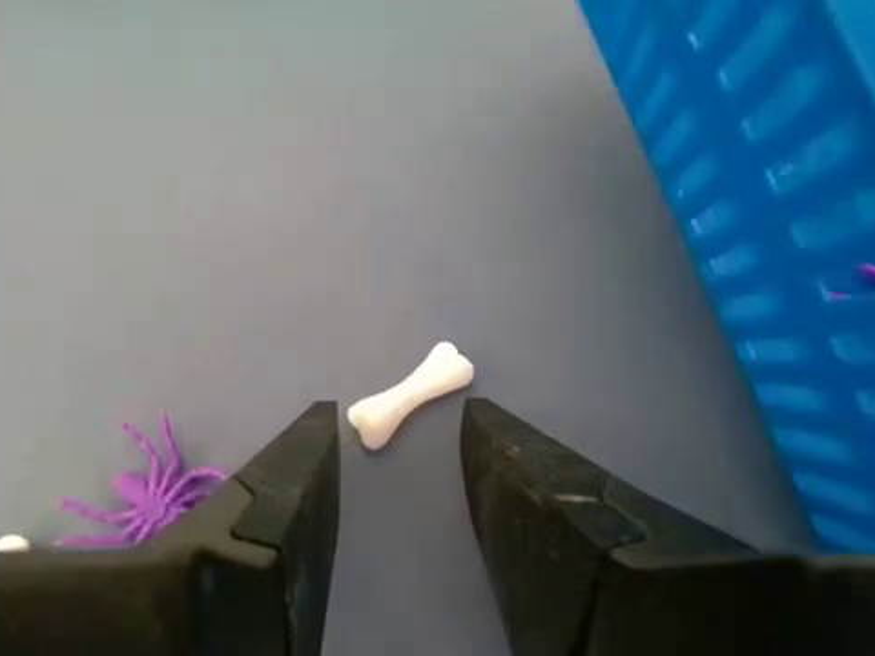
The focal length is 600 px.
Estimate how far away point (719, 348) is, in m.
0.110
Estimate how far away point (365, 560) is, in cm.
10.6
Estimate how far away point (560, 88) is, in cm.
13.8
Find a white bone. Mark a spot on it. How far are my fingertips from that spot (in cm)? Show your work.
Where the fingertips would meet: at (415, 427), depth ≈ 10.9 cm
White bone: at (409, 396), depth ≈ 11.4 cm
Ahead = object depth - fingertip depth = 11.4 - 10.9 = 0.5 cm
Right of the fingertips ≈ -0.1 cm
Down from the fingertips ≈ -0.5 cm
Distance = √(ahead² + right² + down²) = √(0.5² + (-0.1)² + (-0.5)²) = 0.7 cm
